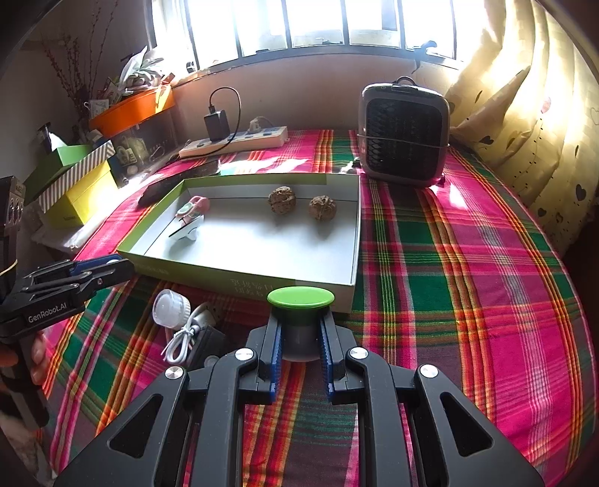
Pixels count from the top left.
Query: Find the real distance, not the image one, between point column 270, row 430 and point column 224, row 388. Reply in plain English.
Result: Approximately 3.2 inches.
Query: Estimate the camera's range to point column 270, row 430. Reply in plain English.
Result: I'd say 4.3 inches.
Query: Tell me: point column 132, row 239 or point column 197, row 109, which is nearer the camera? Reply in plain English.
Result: I'd say point column 132, row 239.
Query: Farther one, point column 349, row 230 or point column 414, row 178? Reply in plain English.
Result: Point column 414, row 178, by depth.
